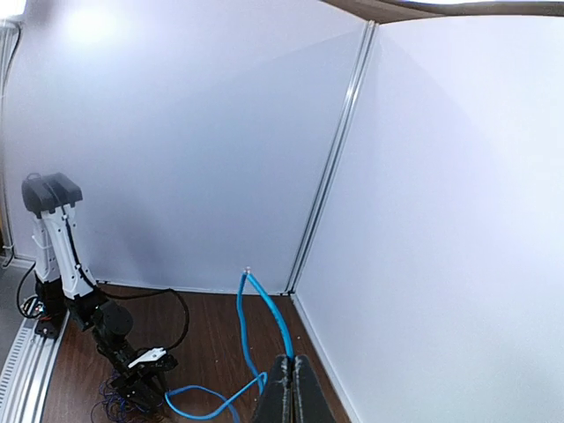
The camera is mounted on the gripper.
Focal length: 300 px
Query: Say which is more distant from the camera: the spot at (x=537, y=249) or the spot at (x=253, y=86).
Result: The spot at (x=253, y=86)
Query: Estimate the distance between the camera and the spot at (x=321, y=220). In cm, please.
Result: 95.9 centimetres
Query: which of the spot at (x=514, y=293) and the spot at (x=436, y=25) does the camera see from farther away
Result: The spot at (x=436, y=25)
Query: what is distance of the spot at (x=108, y=35) to the camera
In cm, please.
Result: 57.1 centimetres
Query: Depth to the spot at (x=345, y=327), please. In cm, please.
Result: 75.5 centimetres
